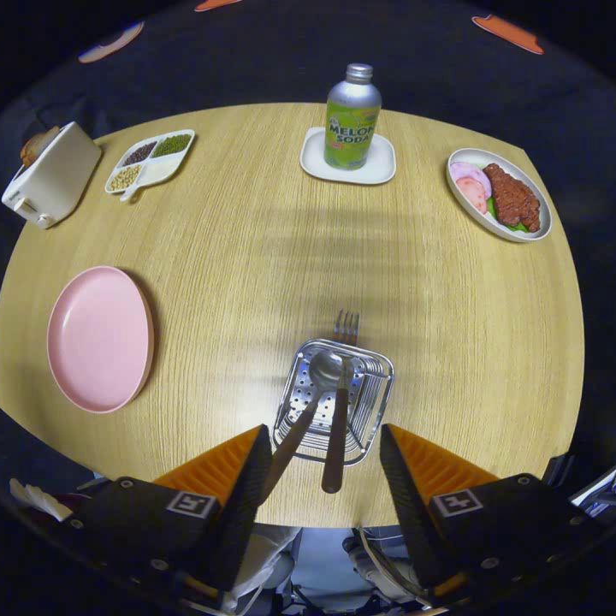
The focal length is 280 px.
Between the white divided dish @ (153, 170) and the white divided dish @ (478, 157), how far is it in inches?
about 21.0 in
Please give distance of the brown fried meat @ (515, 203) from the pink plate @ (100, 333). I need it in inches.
about 24.5 in
